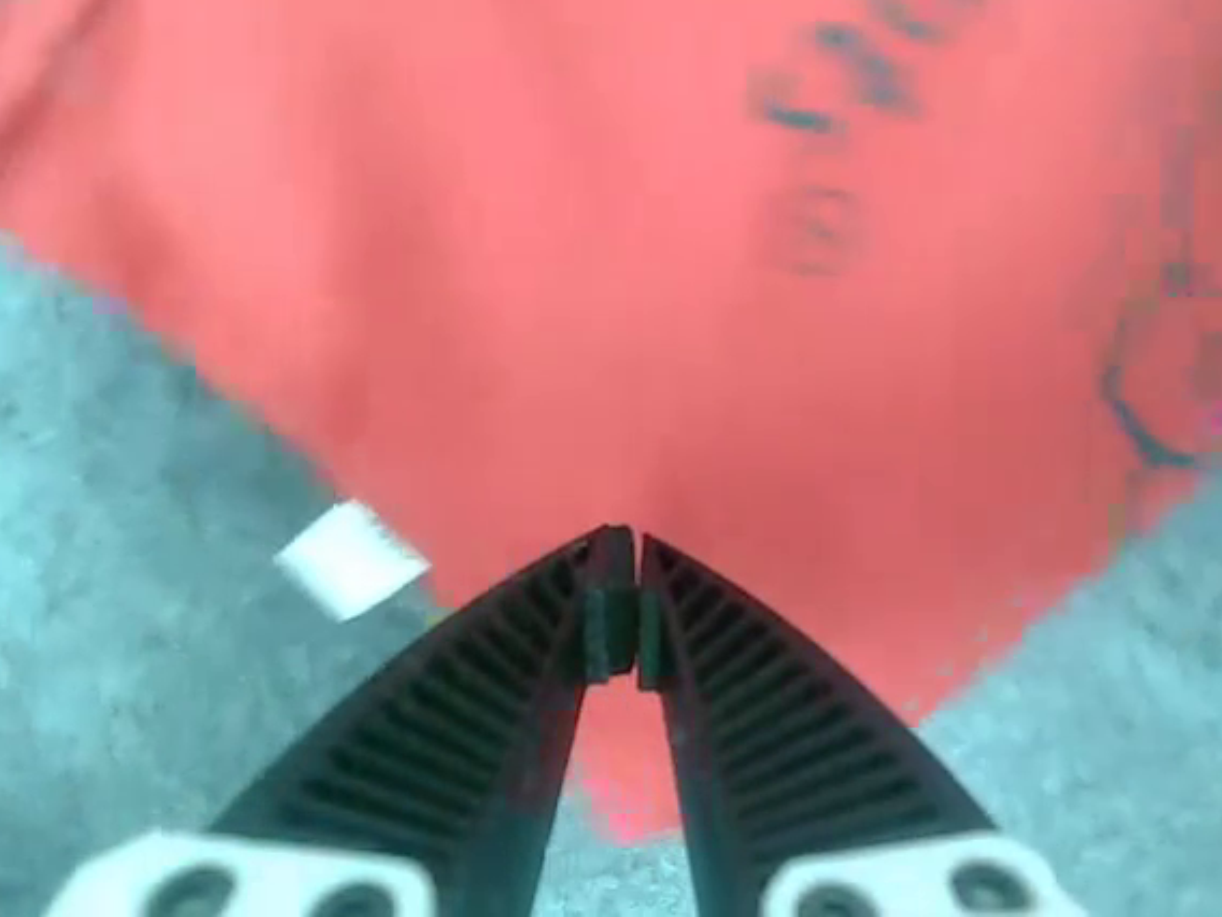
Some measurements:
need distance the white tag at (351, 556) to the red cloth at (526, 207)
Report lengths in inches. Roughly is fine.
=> Roughly 3 inches
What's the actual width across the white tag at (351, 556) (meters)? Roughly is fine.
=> Roughly 0.02 meters
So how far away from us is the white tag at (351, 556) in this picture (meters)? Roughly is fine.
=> Roughly 0.16 meters
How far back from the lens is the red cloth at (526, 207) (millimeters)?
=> Roughly 145 millimeters
